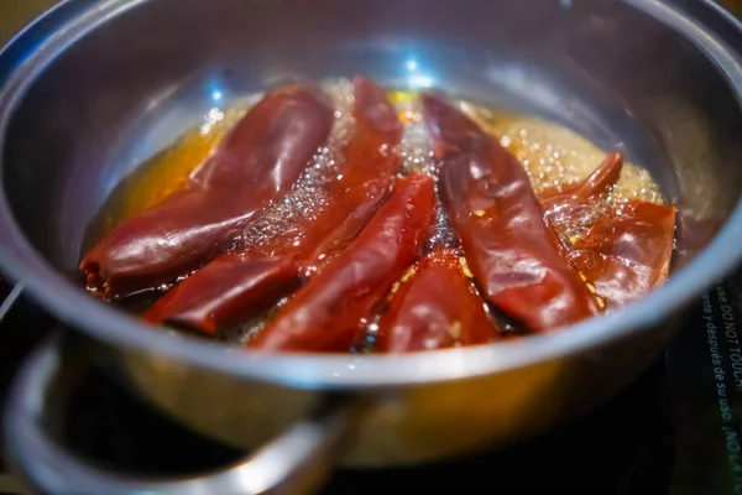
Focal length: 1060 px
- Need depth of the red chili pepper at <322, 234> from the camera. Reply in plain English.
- 13.9in.
